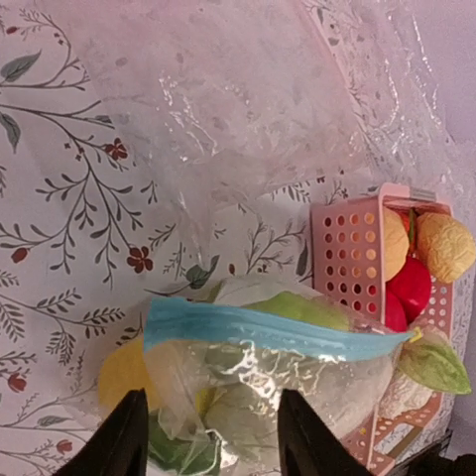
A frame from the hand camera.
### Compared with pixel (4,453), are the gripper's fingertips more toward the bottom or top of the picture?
Top.

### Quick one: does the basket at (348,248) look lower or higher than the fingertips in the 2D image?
Higher.

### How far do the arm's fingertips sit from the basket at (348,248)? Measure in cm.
Roughly 21.8 centimeters.

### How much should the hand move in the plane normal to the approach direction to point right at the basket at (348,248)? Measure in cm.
11.6 centimeters right / 4.2 centimeters down.

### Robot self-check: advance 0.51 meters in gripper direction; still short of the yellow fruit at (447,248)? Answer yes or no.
No.

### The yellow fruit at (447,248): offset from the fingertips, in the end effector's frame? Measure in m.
0.255 meters right / 0.059 meters down / 0.208 meters forward.

